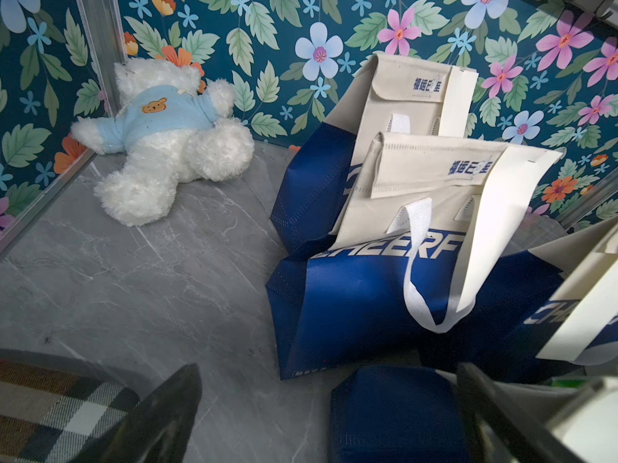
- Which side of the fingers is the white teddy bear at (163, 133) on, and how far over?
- Should be 23.2 cm left.
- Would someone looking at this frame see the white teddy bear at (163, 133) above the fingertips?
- Yes.
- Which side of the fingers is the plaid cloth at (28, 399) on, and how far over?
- Should be 22.5 cm left.
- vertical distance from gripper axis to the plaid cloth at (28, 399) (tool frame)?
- Looks like 10.6 cm down.
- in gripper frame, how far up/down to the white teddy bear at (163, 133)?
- Shift 3.3 cm up.
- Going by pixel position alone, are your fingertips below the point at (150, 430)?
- No.
